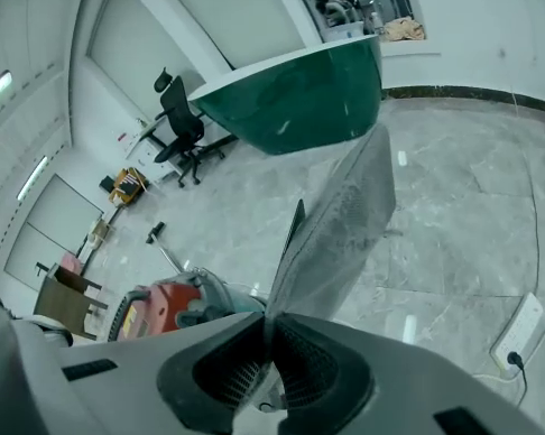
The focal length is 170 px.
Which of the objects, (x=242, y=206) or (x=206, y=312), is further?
(x=242, y=206)

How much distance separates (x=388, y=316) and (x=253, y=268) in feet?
1.763

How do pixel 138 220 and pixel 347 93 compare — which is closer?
pixel 347 93

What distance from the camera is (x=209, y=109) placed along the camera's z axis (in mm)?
972

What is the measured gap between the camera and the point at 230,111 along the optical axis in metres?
0.937

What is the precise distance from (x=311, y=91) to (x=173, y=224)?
1.455 metres

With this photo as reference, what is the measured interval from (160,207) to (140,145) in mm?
858

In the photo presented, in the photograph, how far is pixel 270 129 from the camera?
1.005 metres

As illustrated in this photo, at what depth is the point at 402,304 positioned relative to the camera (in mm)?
393

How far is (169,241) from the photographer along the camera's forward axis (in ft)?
4.121

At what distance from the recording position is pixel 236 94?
82.2 cm

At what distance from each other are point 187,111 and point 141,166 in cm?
135.4

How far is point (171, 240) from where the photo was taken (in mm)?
1259

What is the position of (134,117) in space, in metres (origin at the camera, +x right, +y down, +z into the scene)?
(-2.120, -1.609, 2.003)

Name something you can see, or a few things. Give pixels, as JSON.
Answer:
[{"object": "bag", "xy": [340, 224]}]

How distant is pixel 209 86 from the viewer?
119.4 centimetres

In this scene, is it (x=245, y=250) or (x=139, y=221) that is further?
(x=139, y=221)

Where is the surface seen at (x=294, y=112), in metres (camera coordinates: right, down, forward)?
(0.121, -0.577, 0.862)
